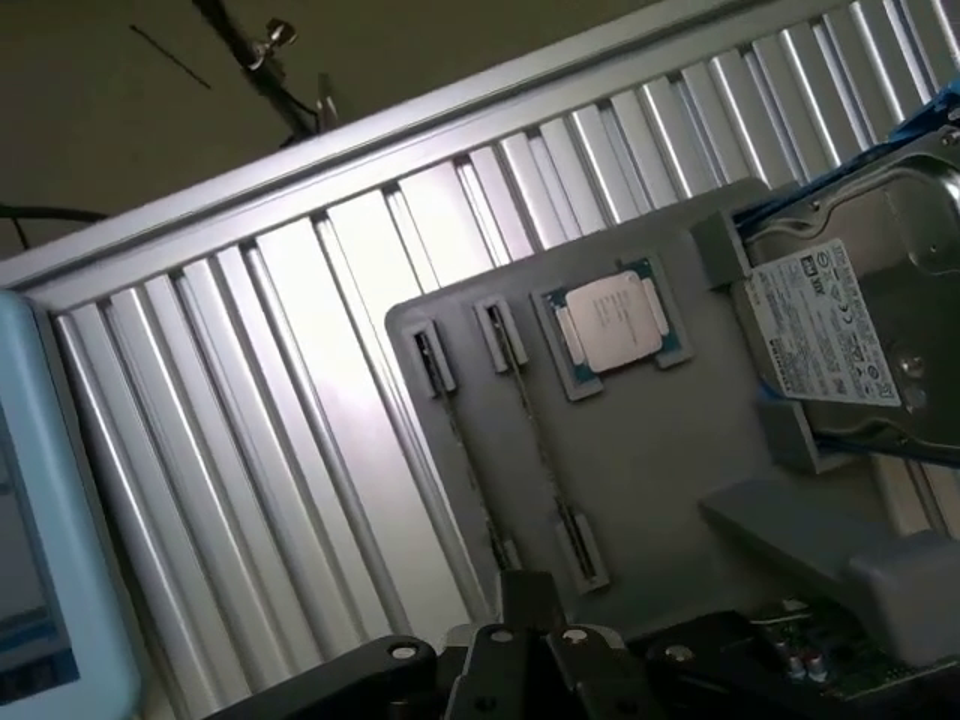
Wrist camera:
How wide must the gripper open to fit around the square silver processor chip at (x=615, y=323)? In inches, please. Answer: About 1.5 inches.
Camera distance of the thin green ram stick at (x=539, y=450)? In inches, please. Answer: About 11.6 inches.
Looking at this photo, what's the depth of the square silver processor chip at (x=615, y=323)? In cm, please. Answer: About 28.4 centimeters.
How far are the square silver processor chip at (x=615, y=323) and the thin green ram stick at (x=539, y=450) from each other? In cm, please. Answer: About 7.3 centimeters.
